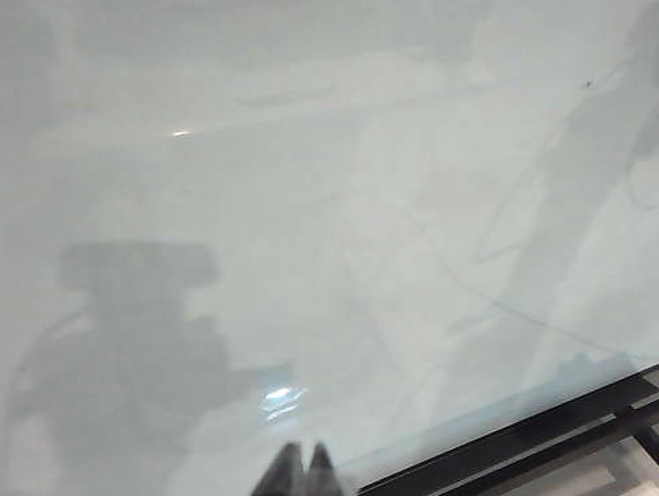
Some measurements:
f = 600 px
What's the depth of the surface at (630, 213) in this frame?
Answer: 57.8 centimeters
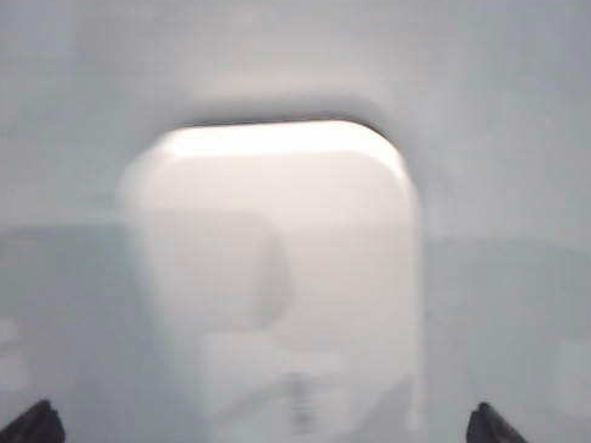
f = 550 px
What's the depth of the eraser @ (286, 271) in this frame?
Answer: 15.5 centimeters
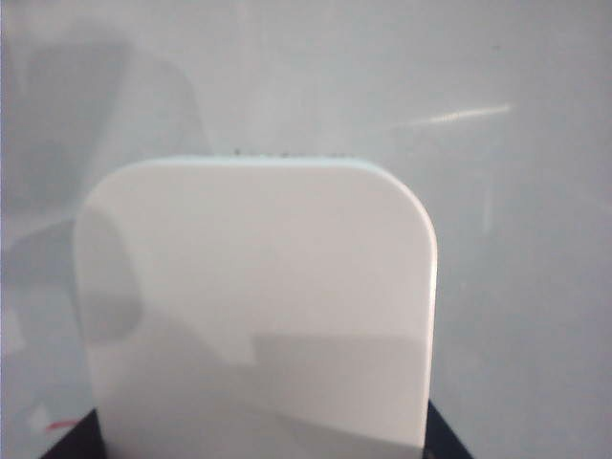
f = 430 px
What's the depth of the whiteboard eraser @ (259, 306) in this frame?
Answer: 7.5 centimeters
